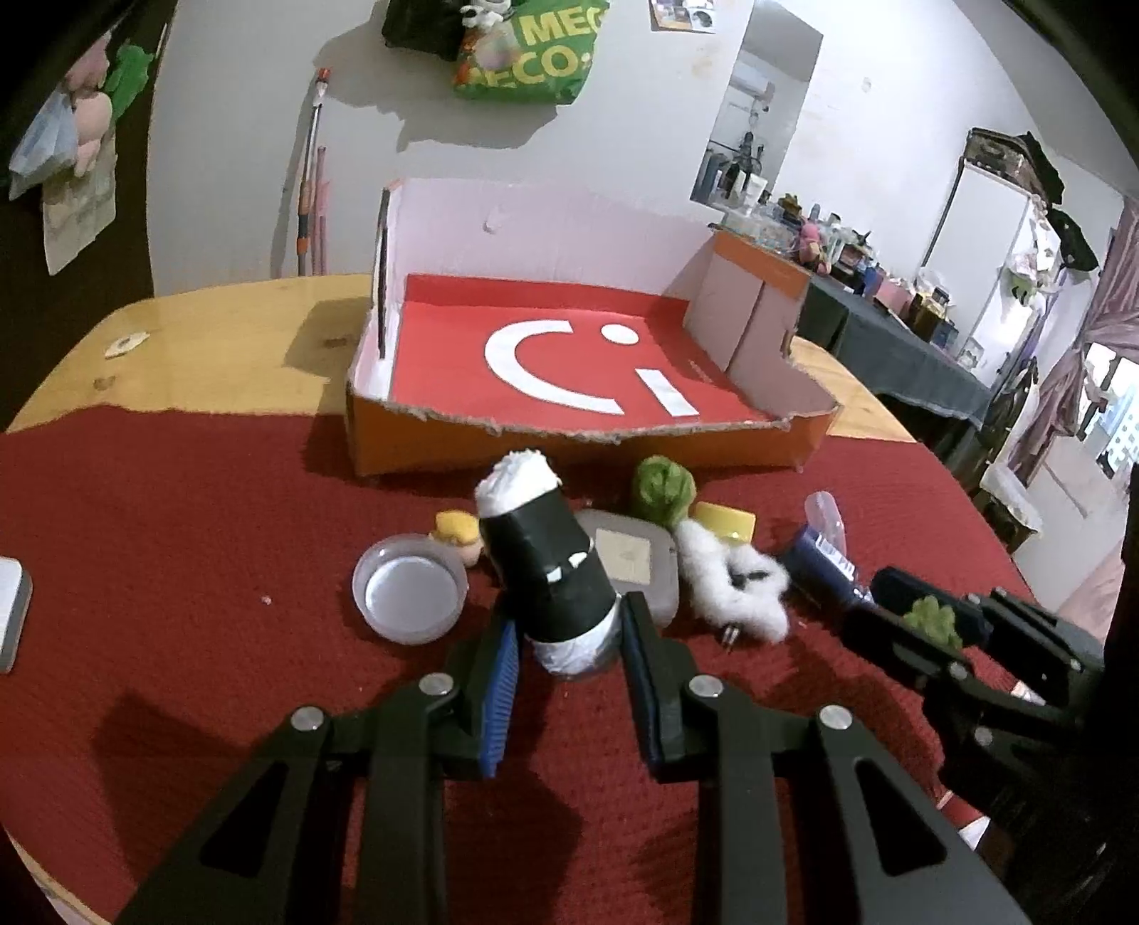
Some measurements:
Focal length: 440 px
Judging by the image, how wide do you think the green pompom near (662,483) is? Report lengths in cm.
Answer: 2.6
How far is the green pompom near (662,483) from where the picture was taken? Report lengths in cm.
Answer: 17.6
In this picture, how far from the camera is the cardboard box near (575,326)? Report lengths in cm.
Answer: 34.0
